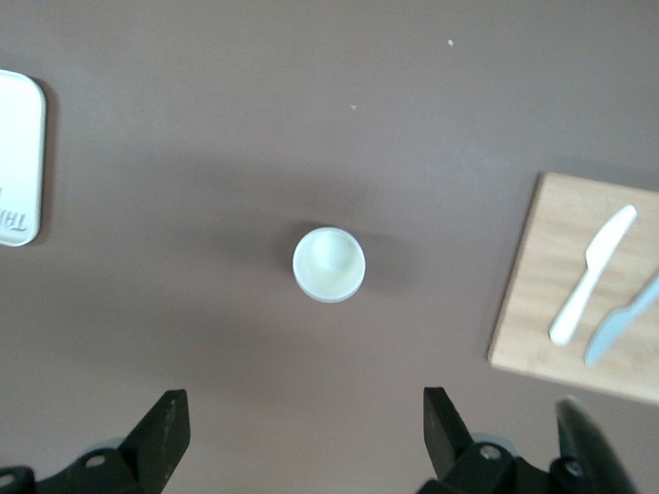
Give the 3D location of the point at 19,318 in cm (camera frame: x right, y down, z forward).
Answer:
(-44.3, 9.9, 55.8)

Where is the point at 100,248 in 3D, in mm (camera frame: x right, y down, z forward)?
(-308, 0, 526)

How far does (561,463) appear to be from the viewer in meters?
0.10

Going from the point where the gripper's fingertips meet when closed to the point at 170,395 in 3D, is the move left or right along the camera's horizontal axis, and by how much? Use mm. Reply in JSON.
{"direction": "left", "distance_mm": 47}

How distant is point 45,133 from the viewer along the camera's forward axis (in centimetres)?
50.5

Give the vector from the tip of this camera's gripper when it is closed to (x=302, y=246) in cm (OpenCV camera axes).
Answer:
(-2.4, -6.2, 30.3)

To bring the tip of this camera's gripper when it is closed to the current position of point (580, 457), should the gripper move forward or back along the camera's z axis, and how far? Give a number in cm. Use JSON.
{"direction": "back", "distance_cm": 6.6}

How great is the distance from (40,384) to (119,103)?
1.376 ft

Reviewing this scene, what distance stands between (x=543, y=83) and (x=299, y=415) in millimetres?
504

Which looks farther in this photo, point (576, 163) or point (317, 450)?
point (317, 450)

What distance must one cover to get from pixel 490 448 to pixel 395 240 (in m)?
0.39

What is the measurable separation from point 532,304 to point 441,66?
294mm

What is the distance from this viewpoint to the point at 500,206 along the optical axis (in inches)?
18.27

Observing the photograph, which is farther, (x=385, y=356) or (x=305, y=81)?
(x=385, y=356)

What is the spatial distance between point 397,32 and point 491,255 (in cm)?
27.8

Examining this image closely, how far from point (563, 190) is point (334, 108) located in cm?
27.6

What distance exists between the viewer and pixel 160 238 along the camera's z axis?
1.689ft

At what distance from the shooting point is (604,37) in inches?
16.61

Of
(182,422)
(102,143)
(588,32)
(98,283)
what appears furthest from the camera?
(98,283)

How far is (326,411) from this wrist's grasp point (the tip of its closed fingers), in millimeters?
402

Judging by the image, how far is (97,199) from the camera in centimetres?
51.4

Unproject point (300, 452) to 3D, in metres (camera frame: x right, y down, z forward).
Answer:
(-0.044, 0.282, 0.549)

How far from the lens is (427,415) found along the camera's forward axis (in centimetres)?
13.9

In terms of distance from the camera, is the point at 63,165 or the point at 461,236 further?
the point at 63,165

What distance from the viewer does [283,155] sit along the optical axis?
480 mm

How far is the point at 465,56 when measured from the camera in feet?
1.44

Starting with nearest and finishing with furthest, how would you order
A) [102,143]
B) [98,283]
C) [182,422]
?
[182,422] < [102,143] < [98,283]
